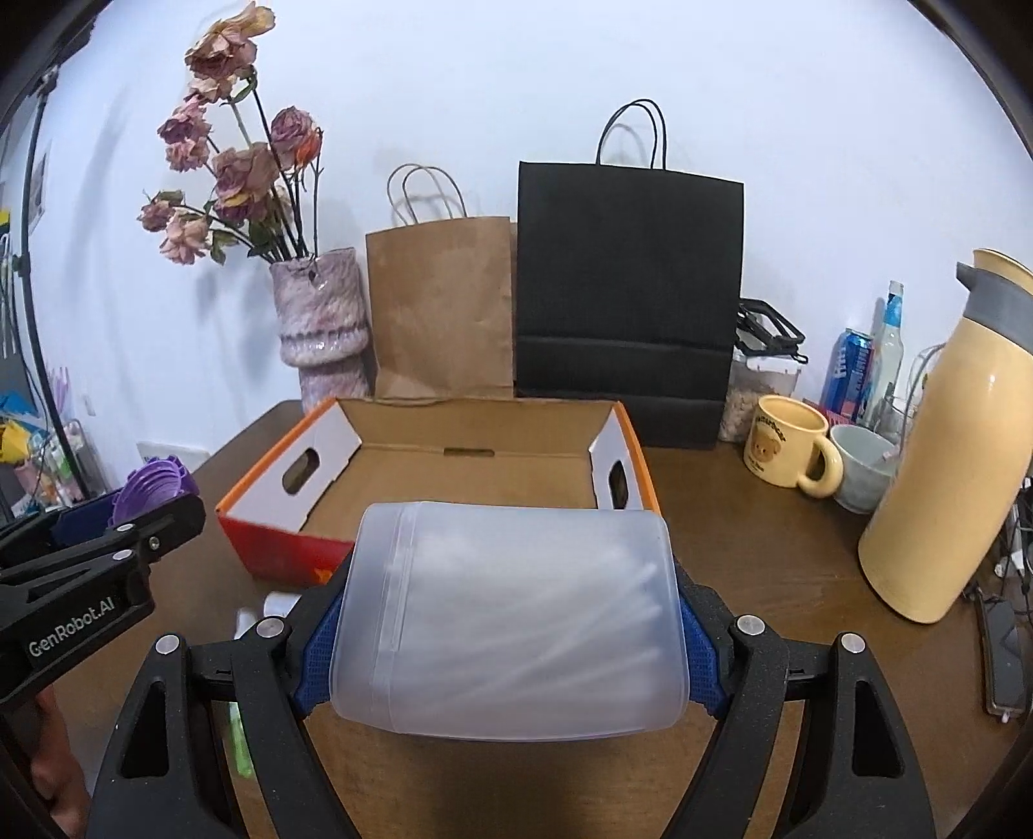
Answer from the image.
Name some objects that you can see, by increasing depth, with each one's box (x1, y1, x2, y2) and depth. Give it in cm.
- dried pink flower: [270, 106, 322, 169]; 27.6 cm
- dried pink flower: [212, 143, 278, 206]; 28.2 cm
- open cardboard box: [216, 399, 659, 585]; 32.4 cm
- yellow mug: [744, 395, 843, 498]; 35.3 cm
- black paper bag: [515, 99, 743, 447]; 39.3 cm
- marbled flower vase: [271, 248, 370, 413]; 43.8 cm
- brown paper bag: [366, 164, 513, 398]; 46.6 cm

